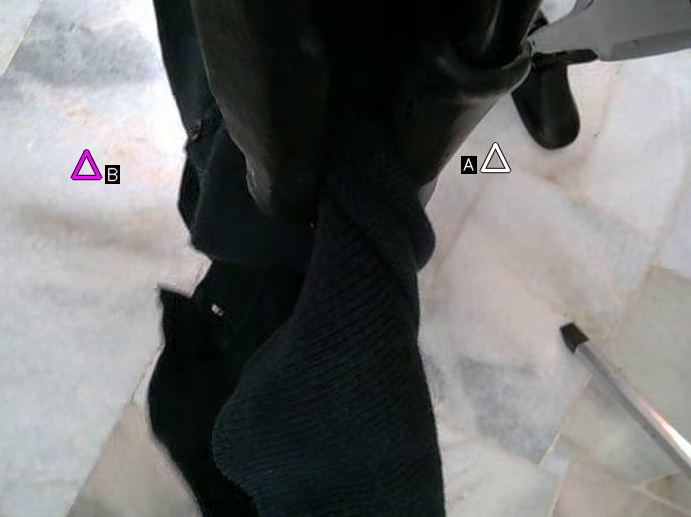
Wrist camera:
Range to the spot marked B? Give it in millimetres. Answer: Approx. 595 millimetres
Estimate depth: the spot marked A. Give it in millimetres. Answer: Approx. 661 millimetres
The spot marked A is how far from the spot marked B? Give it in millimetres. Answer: Approx. 539 millimetres
